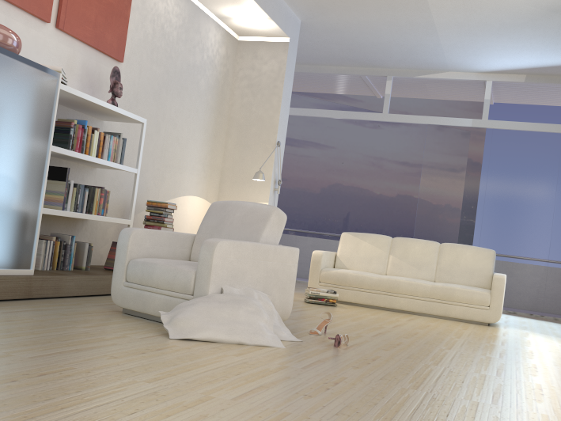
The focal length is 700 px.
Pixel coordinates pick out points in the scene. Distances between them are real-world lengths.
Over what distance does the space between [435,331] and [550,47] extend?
489 cm

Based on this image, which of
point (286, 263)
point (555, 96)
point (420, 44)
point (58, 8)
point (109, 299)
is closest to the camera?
point (286, 263)

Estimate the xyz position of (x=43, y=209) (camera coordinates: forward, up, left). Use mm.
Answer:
(5157, 9, 1736)

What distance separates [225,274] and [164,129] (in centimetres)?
375

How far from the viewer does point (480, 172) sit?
10690 millimetres

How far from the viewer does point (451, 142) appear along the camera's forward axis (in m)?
10.9

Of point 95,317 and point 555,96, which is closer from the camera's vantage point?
point 95,317

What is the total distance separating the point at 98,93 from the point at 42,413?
475 centimetres

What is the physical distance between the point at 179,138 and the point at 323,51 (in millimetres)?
3653

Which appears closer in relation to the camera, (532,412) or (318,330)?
(532,412)

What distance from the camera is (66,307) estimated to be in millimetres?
4585

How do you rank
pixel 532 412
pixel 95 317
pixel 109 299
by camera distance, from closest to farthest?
1. pixel 532 412
2. pixel 95 317
3. pixel 109 299

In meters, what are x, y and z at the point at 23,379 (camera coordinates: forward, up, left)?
(2.48, -0.60, 0.91)

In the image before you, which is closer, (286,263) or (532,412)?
(532,412)

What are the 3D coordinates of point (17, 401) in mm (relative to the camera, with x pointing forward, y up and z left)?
(2183, -595, 817)

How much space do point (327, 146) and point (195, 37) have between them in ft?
27.7

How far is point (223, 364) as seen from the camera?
3266mm

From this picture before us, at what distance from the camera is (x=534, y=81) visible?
10.5 m

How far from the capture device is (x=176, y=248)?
16.4 feet

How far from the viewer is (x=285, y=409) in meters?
2.53

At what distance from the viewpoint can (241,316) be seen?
4042mm

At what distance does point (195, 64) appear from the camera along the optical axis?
8.18m

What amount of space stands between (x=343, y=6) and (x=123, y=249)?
5174mm
